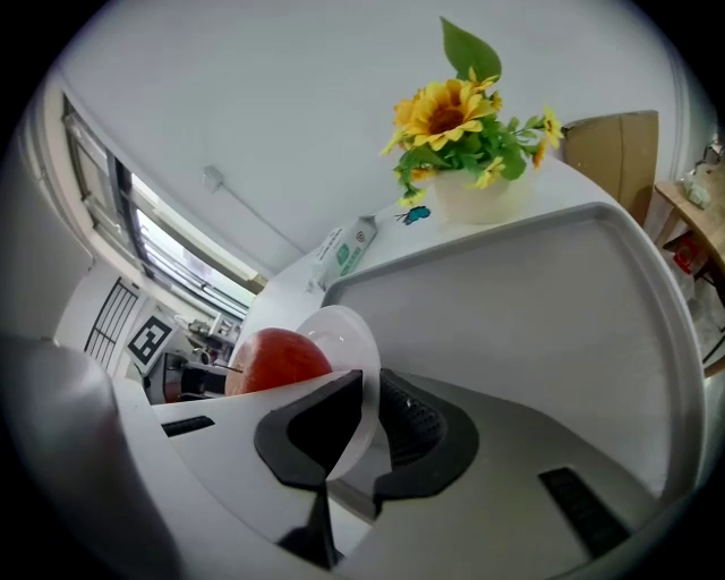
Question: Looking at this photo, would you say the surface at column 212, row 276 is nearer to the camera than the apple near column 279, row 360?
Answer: No

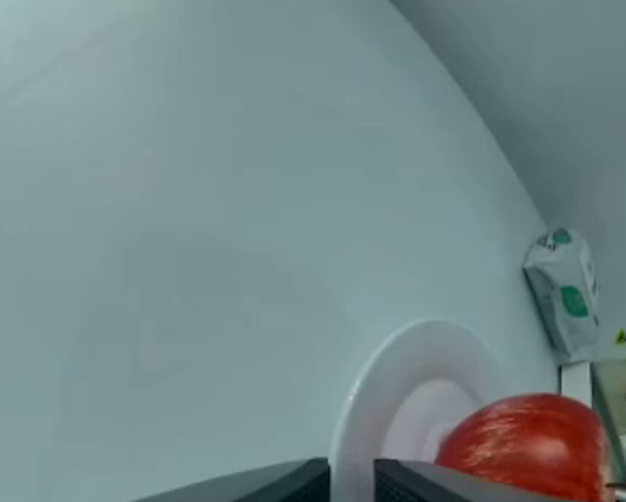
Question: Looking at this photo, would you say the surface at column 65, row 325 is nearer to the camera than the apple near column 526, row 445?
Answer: Yes

